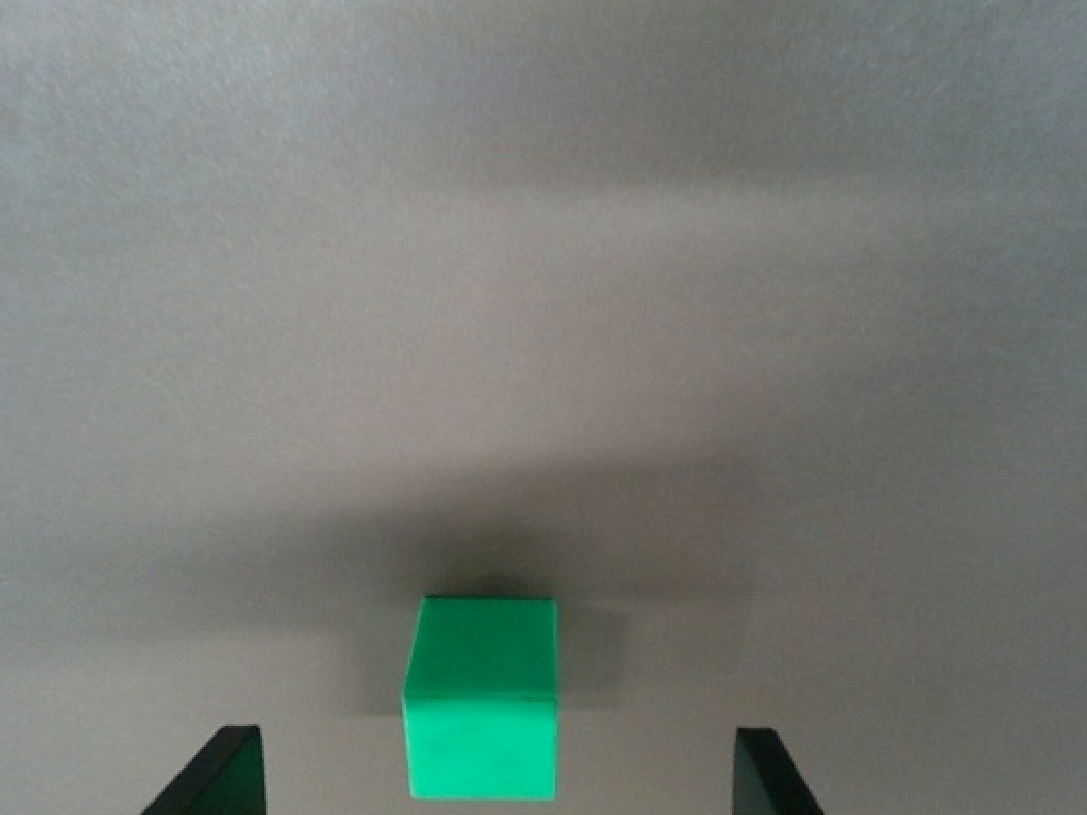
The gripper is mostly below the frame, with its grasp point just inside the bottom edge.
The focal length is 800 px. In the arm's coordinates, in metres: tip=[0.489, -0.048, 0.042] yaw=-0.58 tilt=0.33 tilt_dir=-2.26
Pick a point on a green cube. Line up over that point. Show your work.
Green cube: pixel (481, 698)
Spot straight below the gripper: (505, 738)
Error right in the image ≈ -0.005 m
Error up in the image ≈ 0.010 m
Image right, in the arm's axes = (cos(yaw), sin(yaw)) = (cos(-0.58), sin(-0.58)) = (0.836, -0.548)
Image up, in the arm's axes = (-sin(yaw), cos(yaw)) = (0.548, 0.836)
Move = error right * image right + error up * image up = -0.005 * (0.836, -0.548) + 0.010 * (0.548, 0.836) = (0.001, 0.011) m
Target = tip + move = (0.489, -0.048) + (0.001, 0.011) = (0.490, -0.037) m
Length of the move = sqrt(0.001^2 + 0.011^2) = 0.011 m
Already lined up (within 0.02 m)? 0.011 < 0.02, so yes
